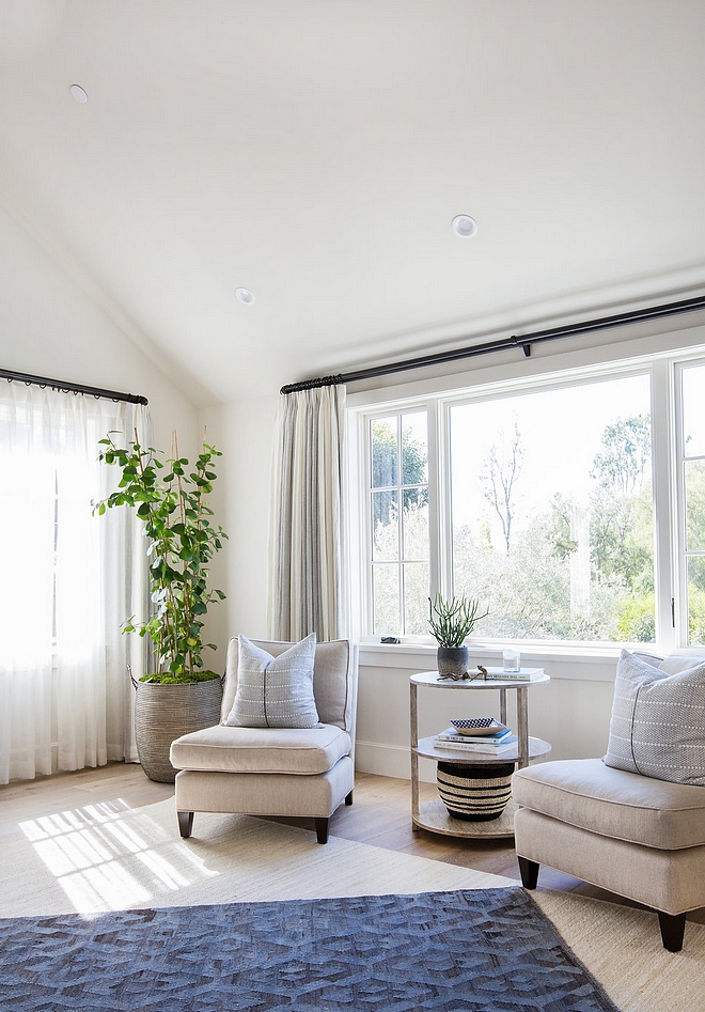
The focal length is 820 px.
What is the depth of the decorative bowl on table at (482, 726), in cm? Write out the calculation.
Edge pixels: (454, 729), (505, 725)
Physical span ≈ 22.7 cm
Span in the image = √((505 - 454)² + (729 - 725)²) = 51 px
Depth = focal length × physical span / span in the image = 820 × 22.7 / 51 = 365.0 cm
